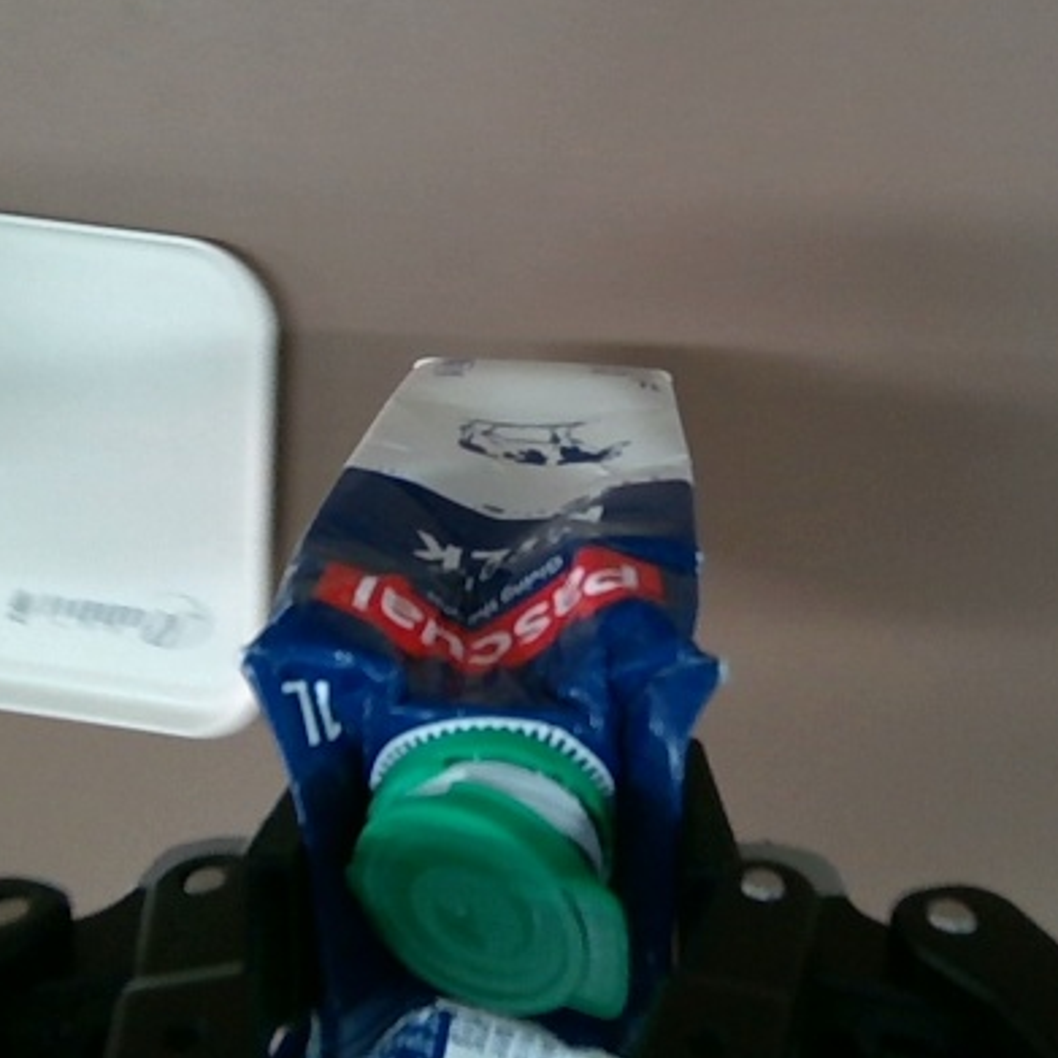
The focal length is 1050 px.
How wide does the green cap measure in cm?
3.0
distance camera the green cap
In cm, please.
11.9
